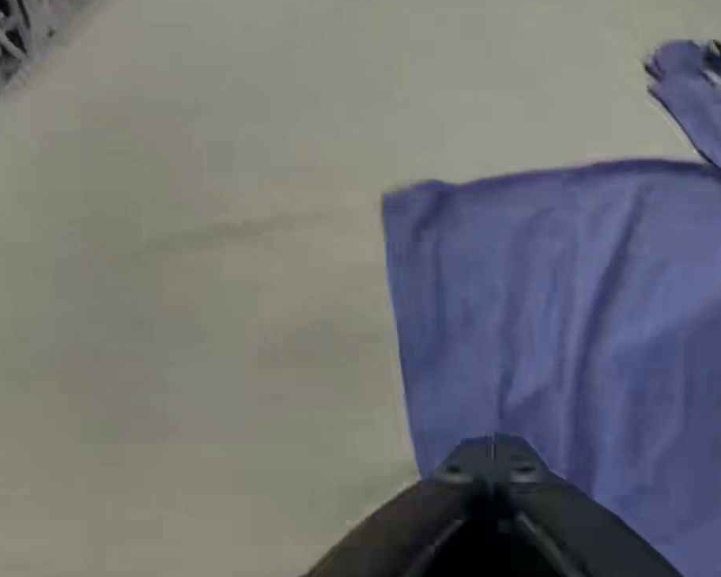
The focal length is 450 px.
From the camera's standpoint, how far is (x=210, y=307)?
0.362 meters

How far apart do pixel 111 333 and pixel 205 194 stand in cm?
16.4

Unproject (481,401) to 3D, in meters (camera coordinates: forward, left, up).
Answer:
(0.278, -0.075, -0.074)

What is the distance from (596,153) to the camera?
39.2 centimetres

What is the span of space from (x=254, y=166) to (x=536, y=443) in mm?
366

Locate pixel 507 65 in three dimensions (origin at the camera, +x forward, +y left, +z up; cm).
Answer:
(50.3, -17.6, 28.5)

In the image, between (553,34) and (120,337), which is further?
(553,34)

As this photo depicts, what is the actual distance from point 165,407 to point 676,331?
1.249ft

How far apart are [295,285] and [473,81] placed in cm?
33.2

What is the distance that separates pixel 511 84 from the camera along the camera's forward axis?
47.7 cm

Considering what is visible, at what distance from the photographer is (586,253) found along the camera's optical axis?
0.324 meters

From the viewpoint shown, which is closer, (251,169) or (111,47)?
(251,169)

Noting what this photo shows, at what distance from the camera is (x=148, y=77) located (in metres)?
0.624

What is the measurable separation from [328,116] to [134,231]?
0.792ft

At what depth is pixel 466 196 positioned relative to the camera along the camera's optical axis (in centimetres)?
38.0

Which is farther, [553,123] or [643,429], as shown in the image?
[553,123]

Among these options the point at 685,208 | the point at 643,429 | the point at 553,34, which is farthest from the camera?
the point at 553,34

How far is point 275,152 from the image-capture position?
458mm

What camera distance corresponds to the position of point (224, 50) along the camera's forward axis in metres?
0.630

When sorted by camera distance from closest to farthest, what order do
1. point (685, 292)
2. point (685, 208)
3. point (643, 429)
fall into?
point (643, 429)
point (685, 292)
point (685, 208)

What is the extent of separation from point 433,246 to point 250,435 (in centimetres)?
19.8

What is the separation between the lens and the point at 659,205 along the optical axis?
0.340m

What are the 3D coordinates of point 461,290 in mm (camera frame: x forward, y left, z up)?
(329, -74, -2)
